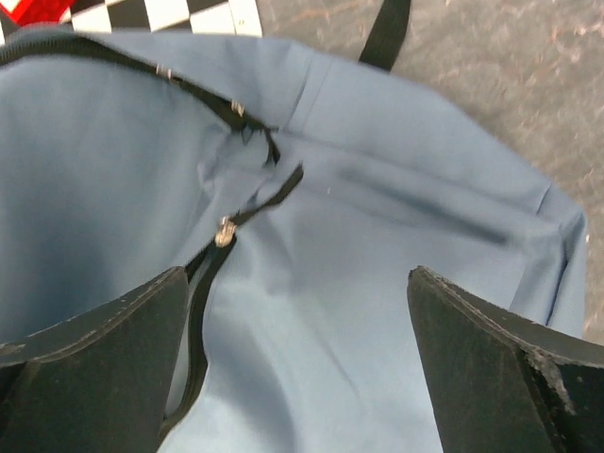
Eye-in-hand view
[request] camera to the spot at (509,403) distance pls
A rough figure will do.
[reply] 0.08 m
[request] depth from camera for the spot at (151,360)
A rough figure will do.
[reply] 0.11 m
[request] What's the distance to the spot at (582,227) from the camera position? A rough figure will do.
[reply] 0.23 m
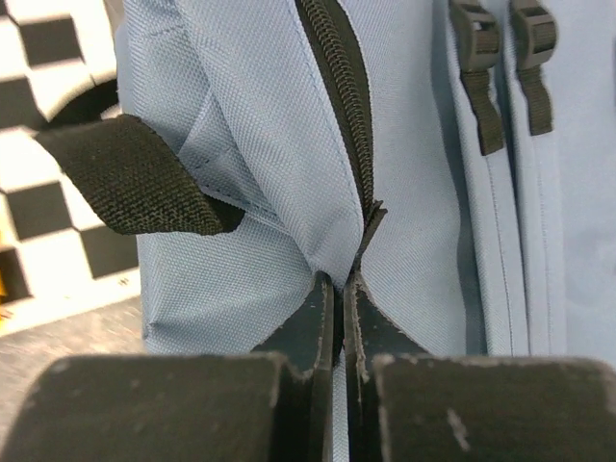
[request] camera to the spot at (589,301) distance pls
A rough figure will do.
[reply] 0.24 m
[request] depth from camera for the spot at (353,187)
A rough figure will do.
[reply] 0.13 m
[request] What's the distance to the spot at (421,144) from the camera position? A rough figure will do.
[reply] 0.19 m
